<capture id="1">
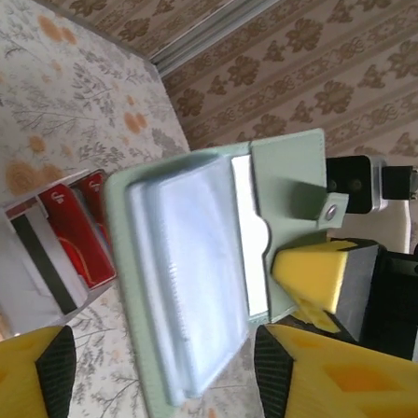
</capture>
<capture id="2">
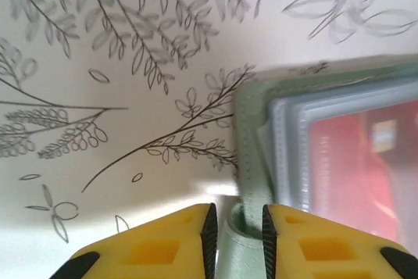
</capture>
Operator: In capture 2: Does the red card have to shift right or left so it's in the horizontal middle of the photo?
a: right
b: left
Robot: b: left
